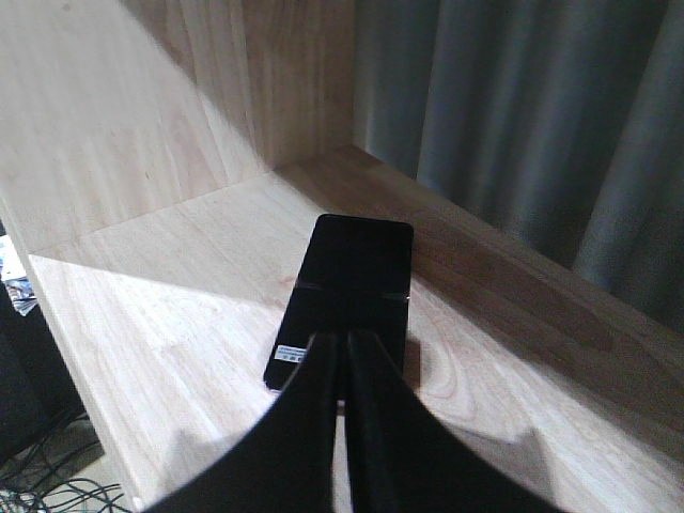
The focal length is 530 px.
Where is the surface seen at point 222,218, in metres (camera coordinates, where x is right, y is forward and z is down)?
(-0.094, 0.423, -0.016)

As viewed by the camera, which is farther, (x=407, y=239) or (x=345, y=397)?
(x=407, y=239)

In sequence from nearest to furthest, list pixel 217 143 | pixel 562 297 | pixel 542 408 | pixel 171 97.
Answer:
pixel 542 408 < pixel 562 297 < pixel 171 97 < pixel 217 143

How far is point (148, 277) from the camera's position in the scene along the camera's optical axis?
36.5 centimetres

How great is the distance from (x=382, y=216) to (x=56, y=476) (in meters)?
1.373

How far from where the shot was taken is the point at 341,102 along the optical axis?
49.3 centimetres

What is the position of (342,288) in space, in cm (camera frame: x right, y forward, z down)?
(0.1, 34.9, 3.3)

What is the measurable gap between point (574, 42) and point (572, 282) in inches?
7.11

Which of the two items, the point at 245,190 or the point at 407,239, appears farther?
the point at 245,190

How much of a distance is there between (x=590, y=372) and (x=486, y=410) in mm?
69

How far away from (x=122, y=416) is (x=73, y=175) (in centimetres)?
17.9

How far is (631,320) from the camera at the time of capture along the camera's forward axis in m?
0.334

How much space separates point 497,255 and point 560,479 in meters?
0.171

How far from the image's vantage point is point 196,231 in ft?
1.337

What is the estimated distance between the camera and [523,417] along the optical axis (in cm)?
27.7

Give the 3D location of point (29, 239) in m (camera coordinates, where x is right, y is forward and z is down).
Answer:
(-0.217, 0.373, 0.001)

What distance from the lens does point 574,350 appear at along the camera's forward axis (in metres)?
0.314

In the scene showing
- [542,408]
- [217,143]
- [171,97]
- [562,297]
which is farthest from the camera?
[217,143]

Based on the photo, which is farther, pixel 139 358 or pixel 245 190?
pixel 245 190

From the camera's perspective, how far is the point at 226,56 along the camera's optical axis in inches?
15.66

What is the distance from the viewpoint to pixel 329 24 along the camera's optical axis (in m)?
0.443

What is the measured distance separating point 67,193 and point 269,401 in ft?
0.697

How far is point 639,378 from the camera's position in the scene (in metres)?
0.297
